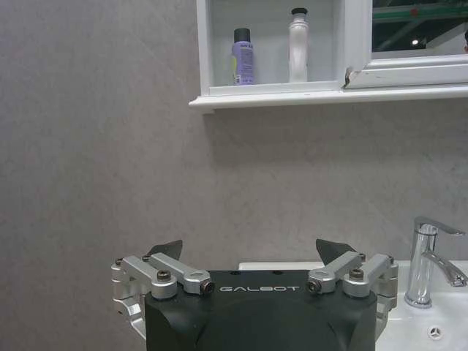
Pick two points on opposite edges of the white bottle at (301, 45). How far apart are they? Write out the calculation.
True size: about 3.6 cm
Edge pixels: (289, 45), (308, 45)
Apparent size = 308 - 289 = 19 px
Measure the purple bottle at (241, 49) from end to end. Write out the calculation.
True size: about 11.2 cm
Edge pixels: (241, 28), (243, 84)
Apparent size = sqrt((243 - 241)^2 + (84 - 28)^2) = 56 px
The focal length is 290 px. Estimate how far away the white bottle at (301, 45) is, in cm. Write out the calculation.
Depth = focal length * true size / apparent size = 290 * 3.6 / 19 = 54.9 cm
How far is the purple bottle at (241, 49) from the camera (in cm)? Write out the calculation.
Depth = focal length * true size / apparent size = 290 * 11.2 / 56 = 58.0 cm
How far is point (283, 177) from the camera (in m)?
0.661
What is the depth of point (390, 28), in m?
0.548
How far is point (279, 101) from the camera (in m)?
0.532
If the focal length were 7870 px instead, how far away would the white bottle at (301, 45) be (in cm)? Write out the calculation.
Depth = focal length * true size / apparent size = 7870 * 3.6 / 19 = 1491.2 cm
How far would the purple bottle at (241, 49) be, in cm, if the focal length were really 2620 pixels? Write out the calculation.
Depth = focal length * true size / apparent size = 2620 * 11.2 / 56 = 524.0 cm
